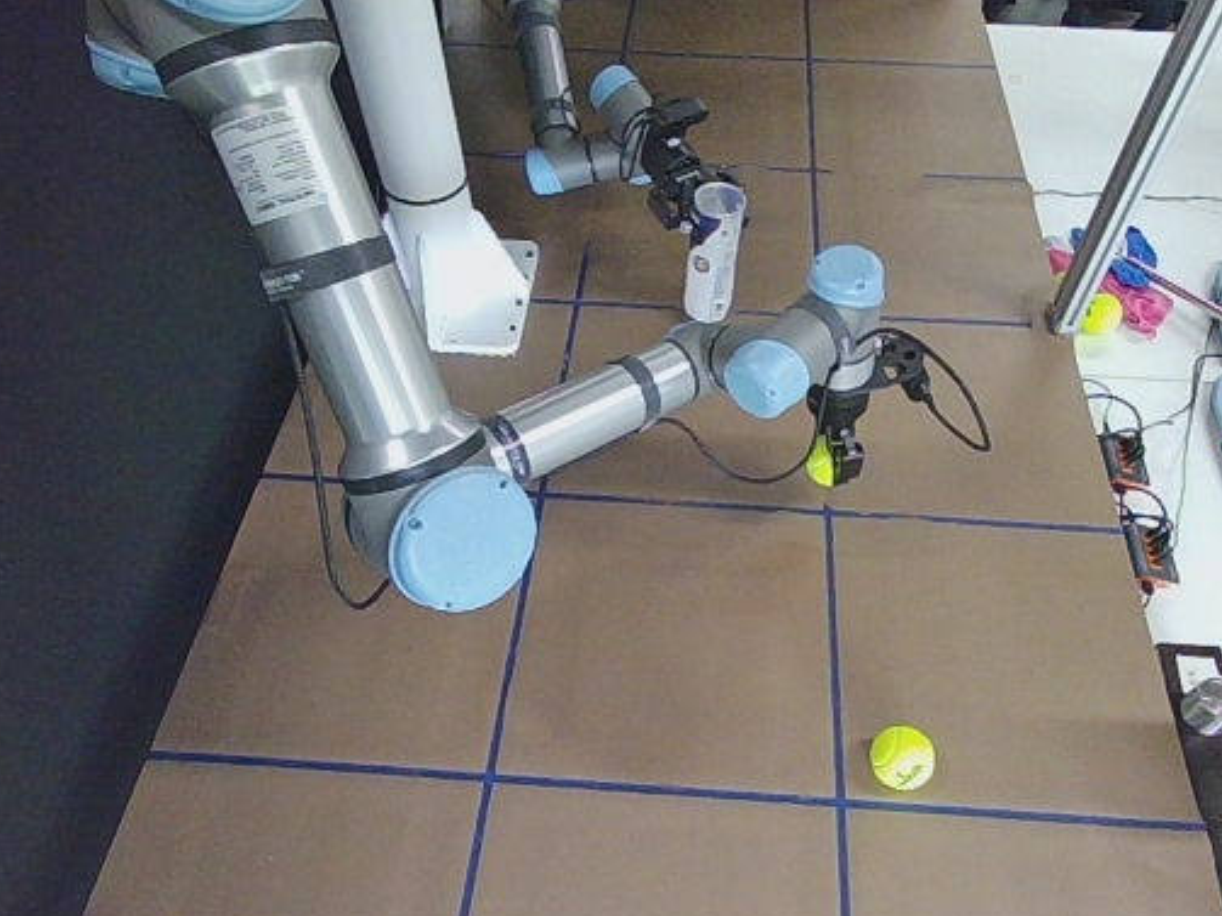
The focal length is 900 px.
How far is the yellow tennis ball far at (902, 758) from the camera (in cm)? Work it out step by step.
True size: about 6.7 cm
Edges: (870, 758), (934, 758)
Size in the image = 934 - 870 = 64 px
Depth = focal length * true size / size in the image = 900 * 6.7 / 64 = 94.2 cm
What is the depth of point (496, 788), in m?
1.02
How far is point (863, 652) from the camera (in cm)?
111.8
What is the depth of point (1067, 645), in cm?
112.1
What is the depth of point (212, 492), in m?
1.32
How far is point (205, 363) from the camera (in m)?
1.26
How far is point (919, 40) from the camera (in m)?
1.99
